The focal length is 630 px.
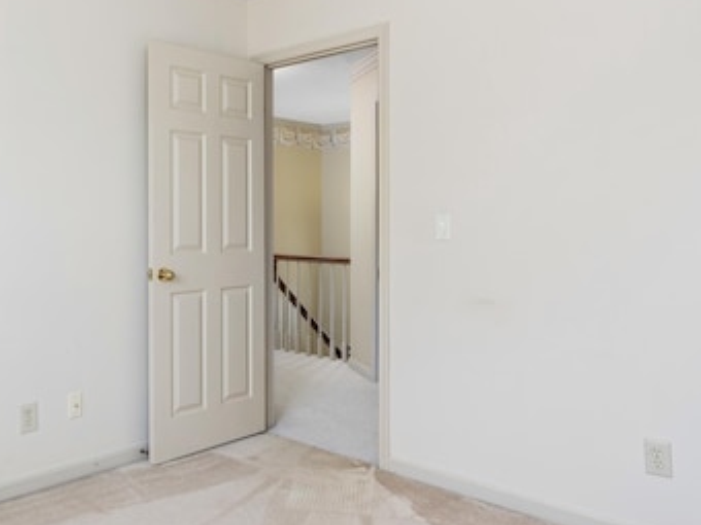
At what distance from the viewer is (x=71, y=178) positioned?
2.71m

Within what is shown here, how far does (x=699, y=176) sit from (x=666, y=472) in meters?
1.06

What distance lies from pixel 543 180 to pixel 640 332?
2.18 ft

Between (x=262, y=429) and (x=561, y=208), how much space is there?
6.58ft

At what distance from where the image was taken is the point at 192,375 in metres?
3.20

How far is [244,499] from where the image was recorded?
8.97 ft

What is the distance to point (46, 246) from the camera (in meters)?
2.63

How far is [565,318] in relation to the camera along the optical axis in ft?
8.93

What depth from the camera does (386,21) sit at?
3.08m

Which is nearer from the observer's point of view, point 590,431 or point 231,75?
point 590,431

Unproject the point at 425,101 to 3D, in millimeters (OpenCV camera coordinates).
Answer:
(330, -750, 2994)

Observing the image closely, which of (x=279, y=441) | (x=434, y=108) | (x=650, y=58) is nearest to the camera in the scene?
(x=650, y=58)

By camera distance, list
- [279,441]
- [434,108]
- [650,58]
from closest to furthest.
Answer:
1. [650,58]
2. [434,108]
3. [279,441]

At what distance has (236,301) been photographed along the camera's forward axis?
342cm

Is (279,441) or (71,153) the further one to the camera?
(279,441)

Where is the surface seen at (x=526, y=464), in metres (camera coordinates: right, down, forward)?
(0.69, 0.82, 2.84)

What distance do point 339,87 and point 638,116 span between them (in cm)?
380

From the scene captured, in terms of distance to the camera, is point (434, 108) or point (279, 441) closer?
point (434, 108)

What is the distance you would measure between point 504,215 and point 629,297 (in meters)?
0.55

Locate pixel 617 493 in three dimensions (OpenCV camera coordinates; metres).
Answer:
(0.95, 0.84, 2.65)

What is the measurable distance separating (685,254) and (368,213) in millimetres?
2785

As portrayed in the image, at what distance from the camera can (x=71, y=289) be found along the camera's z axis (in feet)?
9.01

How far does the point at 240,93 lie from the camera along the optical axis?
3373 millimetres
